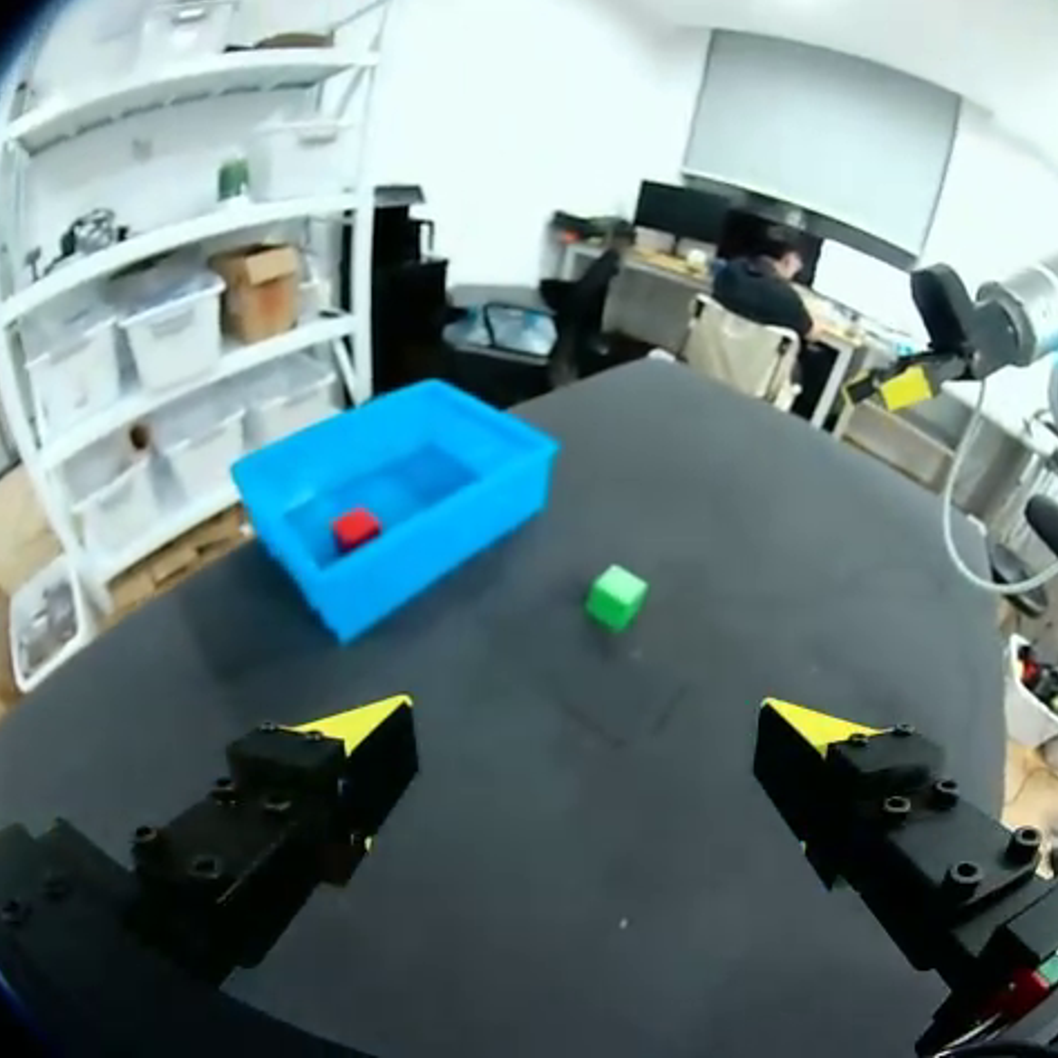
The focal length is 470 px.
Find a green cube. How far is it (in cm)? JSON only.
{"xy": [618, 593], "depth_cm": 33.2}
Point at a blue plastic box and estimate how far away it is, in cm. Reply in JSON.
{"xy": [448, 470], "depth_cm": 45.1}
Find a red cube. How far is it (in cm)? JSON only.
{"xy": [354, 526], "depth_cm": 32.9}
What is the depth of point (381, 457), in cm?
42.9
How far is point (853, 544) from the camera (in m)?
0.489
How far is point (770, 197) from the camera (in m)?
2.515
